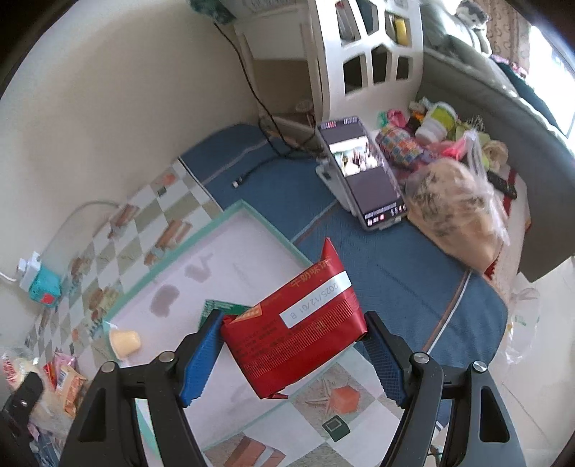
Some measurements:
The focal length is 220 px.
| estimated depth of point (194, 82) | 0.355 meters. |
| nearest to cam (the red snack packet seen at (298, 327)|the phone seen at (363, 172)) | The red snack packet. |
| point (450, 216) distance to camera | 0.223 meters. |
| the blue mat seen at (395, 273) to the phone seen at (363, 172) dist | 0.136 meters. |
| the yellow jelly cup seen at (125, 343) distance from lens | 0.212 meters. |
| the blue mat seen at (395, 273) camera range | 0.246 meters. |
